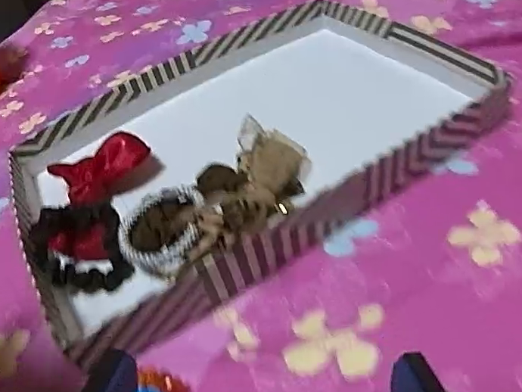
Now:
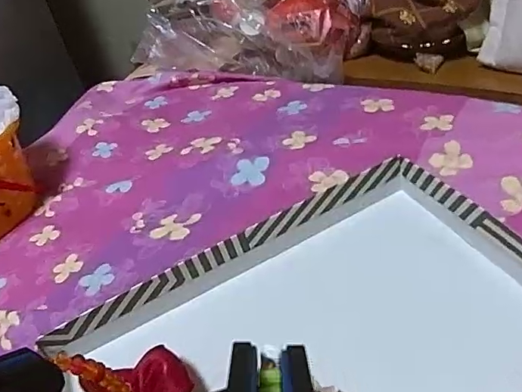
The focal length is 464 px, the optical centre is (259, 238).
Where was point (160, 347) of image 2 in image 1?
[120, 132]
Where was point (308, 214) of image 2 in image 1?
[244, 40]
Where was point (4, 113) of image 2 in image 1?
out of view
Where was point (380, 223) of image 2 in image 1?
[307, 49]
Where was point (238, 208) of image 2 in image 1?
hidden
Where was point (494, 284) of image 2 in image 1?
[406, 77]
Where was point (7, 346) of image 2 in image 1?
out of view
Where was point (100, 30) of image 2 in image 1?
out of view
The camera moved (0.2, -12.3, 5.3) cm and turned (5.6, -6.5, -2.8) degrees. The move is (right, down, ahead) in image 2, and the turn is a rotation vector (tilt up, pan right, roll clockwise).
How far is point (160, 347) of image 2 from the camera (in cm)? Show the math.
In image 1: (120, 132)
Lens distortion: too large to triangulate
Depth: about 29.5 cm
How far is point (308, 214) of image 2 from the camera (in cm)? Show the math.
In image 1: (244, 40)
Lens distortion: too large to triangulate
Depth: about 36.1 cm
